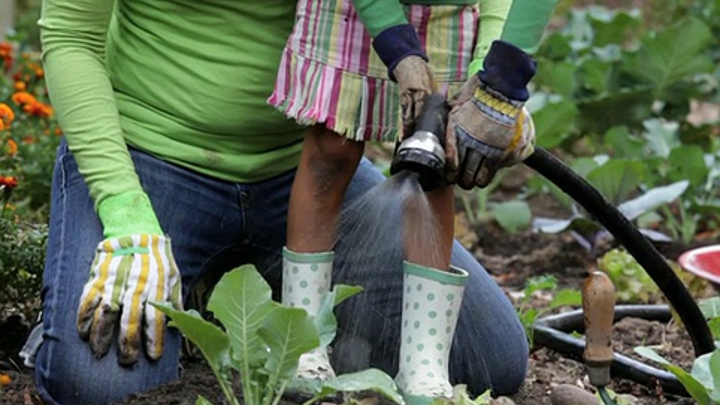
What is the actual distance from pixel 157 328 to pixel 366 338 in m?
0.78

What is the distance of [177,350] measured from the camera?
497 cm

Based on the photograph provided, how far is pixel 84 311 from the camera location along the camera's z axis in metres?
4.68

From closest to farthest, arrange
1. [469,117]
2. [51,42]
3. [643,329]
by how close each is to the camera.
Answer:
[469,117], [51,42], [643,329]

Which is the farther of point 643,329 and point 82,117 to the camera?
point 643,329

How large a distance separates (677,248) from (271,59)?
336 centimetres

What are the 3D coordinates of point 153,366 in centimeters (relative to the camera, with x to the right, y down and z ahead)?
(-37, 29, 487)

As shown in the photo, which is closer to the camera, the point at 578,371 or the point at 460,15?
the point at 460,15

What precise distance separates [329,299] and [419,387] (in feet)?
1.28

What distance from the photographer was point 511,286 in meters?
7.69

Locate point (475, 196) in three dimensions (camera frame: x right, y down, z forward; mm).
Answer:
(400, -21, 9530)

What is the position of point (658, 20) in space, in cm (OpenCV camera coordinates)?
(144, -88, 1336)

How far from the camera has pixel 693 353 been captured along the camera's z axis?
592cm

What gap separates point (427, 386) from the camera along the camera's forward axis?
456 cm

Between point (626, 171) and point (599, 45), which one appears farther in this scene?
point (599, 45)

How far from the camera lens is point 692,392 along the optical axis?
4.53 meters

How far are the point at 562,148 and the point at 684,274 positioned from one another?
8.36 ft

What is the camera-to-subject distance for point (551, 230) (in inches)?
306

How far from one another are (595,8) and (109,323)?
24.5 feet

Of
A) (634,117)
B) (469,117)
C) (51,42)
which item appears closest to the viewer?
(469,117)

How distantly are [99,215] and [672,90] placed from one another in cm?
493

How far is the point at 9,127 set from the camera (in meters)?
7.01

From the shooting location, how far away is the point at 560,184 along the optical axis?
16.2 ft
